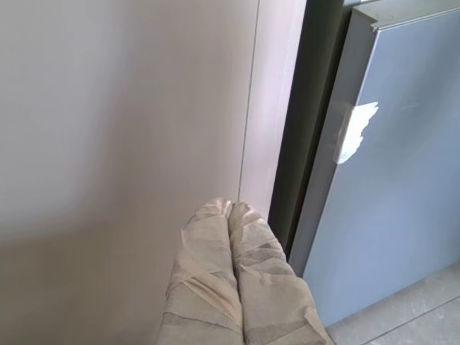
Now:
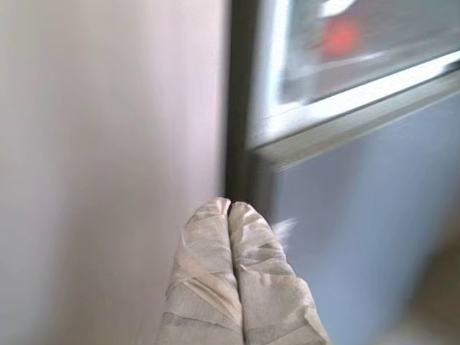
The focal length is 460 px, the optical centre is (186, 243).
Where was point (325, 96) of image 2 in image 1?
out of view
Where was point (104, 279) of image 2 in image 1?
[156, 146]
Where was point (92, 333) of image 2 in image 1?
[136, 210]
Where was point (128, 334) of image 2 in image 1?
[174, 220]
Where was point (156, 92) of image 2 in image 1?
out of view
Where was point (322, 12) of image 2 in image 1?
out of view
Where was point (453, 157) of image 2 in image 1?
out of view
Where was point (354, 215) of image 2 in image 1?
[452, 113]
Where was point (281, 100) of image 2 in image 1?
out of view
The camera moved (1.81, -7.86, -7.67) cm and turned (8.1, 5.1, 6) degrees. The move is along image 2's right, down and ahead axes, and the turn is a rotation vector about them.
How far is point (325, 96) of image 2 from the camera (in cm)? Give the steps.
Same point in image 1: out of view, so can't triangulate
Estimated depth ≈ 65.6 cm
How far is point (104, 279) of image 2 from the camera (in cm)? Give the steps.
Same point in image 1: (156, 146)
Lens distortion: small
Corrected for the turn = (156, 146) rotated by (-8.1, -5.1, -6) degrees = (109, 217)
Disparity in y = 217 - 279 = -62 px
Pixels from centre = 217 - 243 = -26 px
Depth = (focal length * move down - pixels from centre * move ahead) / disparity = (460 * (-7.86) - (-26) * (-7.67)) / (-62) = (-3615.6 - 199.42) / (-62) = -3815.02 / (-62) = 61.5 cm
